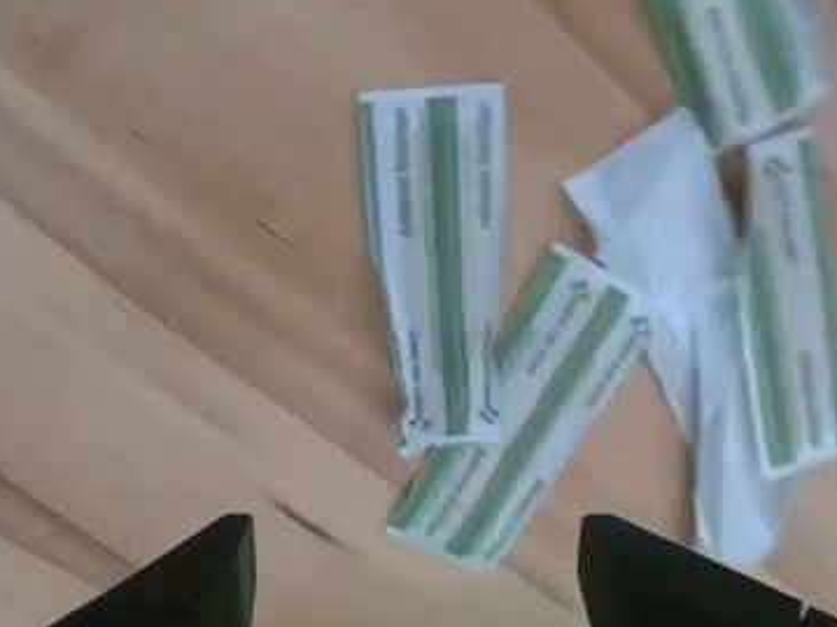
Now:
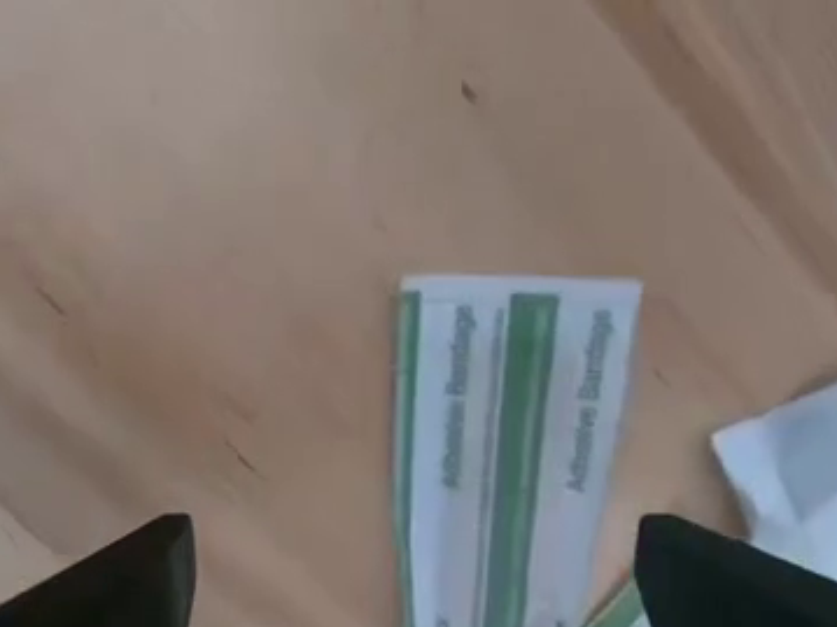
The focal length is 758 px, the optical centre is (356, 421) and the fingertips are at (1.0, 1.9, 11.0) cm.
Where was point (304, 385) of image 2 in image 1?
[305, 176]
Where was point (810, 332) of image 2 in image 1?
[611, 106]
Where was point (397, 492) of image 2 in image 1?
[372, 244]
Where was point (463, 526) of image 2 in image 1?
[417, 263]
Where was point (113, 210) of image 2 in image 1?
[175, 69]
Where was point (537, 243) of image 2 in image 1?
[438, 65]
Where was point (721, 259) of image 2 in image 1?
[549, 66]
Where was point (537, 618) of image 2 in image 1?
[472, 323]
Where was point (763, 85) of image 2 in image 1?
out of view
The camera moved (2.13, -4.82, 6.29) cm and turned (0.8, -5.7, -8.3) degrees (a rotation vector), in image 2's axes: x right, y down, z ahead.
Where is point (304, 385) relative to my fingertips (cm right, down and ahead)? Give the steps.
Match in image 1: (305, 176)
Lens distortion: small
Corrected for the turn = (305, 176) rotated by (-0.8, 5.7, 8.3) degrees = (415, 188)
Disparity in y = 188 - 385 = -197 px
Pixels from centre = 188 - 421 = -233 px
Depth = (focal length · move down - pixels from centre · move ahead) / disparity = (758 · (-4.82) - (-233) · 6.29) / (-197) = (-3653.56 - (-1465.57)) / (-197) = -2187.99 / (-197) = 11.1 cm
Right of the camera = (x - centre x) · depth / focal length = (304 - 356) · 11.1 / 758 = -0.8 cm
Down from the camera = (y - centre y) · depth / focal length = (385 - 421) · 11.1 / 758 = -0.5 cm
From the fingertips = (right, down, depth) - fingertips = (-0.8, -0.5, 11.1) - (1.0, 1.9, 11.0) = (-1.8, -2.4, 0.1) cm
Between the fingers? no
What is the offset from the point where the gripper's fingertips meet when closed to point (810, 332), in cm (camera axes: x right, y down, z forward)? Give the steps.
Match in image 1: (611, 106)
Lens distortion: small
Corrected for the turn = (611, 106) rotated by (-0.8, 5.7, 8.3) degrees = (741, 152)
Disparity in y = 152 - 332 = -180 px
Pixels from centre = 152 - 421 = -269 px
Depth = (focal length · move down - pixels from centre · move ahead) / disparity = (758 · (-4.82) - (-269) · 6.29) / (-180) = (-3653.56 - (-1692.01)) / (-180) = -1961.55 / (-180) = 10.9 cm
Right of the camera = (x - centre x) · depth / focal length = (810 - 356) · 10.9 / 758 = 6.5 cm
Down from the camera = (y - centre y) · depth / focal length = (332 - 421) · 10.9 / 758 = -1.3 cm
From the fingertips = (right, down, depth) - fingertips = (6.5, -1.3, 10.9) - (1.0, 1.9, 11.0) = (5.5, -3.2, -0.1) cm
Between the fingers? no
